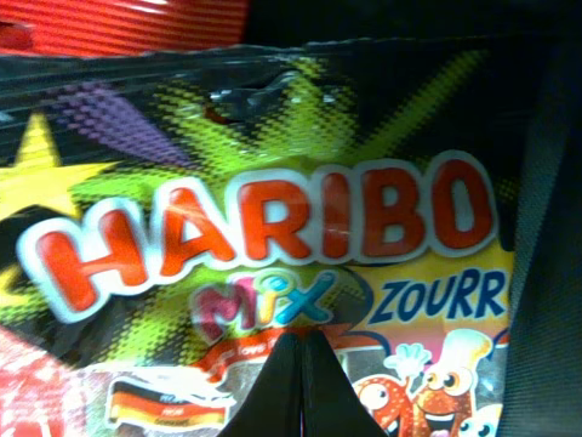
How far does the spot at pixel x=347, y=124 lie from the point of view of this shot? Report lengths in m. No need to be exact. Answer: 0.09 m
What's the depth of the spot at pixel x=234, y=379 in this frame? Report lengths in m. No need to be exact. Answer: 0.09 m
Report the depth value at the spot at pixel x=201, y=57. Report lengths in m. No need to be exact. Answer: 0.08 m
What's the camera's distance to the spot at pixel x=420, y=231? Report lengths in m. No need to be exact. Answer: 0.09 m
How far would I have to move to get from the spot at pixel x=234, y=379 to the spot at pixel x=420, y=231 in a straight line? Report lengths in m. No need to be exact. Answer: 0.05 m
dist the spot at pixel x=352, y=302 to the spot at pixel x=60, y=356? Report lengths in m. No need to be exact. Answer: 0.07 m
